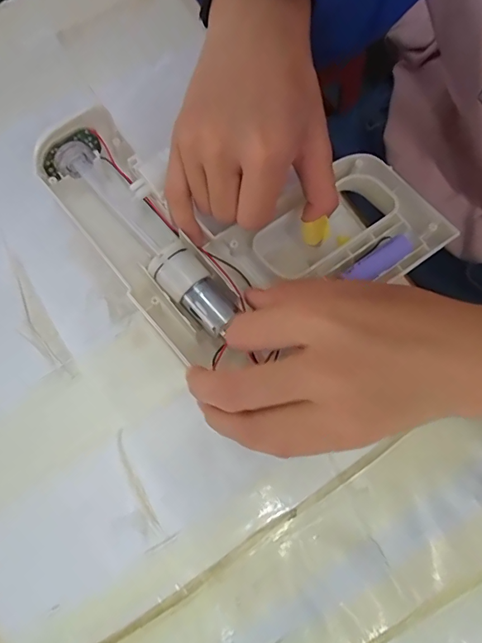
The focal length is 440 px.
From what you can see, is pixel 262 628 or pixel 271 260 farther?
pixel 271 260

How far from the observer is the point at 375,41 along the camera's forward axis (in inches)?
23.72

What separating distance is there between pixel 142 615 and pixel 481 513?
7.72 inches

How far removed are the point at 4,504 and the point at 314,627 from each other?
18.6 centimetres

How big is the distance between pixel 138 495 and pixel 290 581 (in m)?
0.097

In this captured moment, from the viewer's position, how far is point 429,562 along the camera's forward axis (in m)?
0.246

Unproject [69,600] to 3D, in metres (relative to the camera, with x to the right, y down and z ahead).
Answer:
(-0.093, 0.152, 0.238)

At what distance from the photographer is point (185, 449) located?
259 millimetres

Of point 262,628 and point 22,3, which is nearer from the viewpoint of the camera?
point 262,628

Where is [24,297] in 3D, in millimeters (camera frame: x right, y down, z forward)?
(-142, -16, 284)

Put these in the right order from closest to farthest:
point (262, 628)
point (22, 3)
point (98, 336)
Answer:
point (262, 628)
point (98, 336)
point (22, 3)

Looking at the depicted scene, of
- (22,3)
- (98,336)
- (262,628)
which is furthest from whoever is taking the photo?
(22,3)

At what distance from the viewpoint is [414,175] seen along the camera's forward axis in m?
0.364

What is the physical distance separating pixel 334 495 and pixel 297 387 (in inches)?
4.32

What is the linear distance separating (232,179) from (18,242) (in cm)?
16.2

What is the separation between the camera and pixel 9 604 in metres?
0.238

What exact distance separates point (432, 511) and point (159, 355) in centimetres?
18.3

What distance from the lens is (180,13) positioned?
1.110 feet

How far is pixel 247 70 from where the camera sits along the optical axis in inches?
8.33

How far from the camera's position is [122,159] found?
291mm

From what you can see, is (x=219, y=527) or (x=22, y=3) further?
(x=22, y=3)

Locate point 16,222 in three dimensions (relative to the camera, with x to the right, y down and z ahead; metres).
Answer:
(-0.154, -0.068, 0.296)

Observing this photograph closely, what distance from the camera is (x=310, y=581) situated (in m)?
0.245
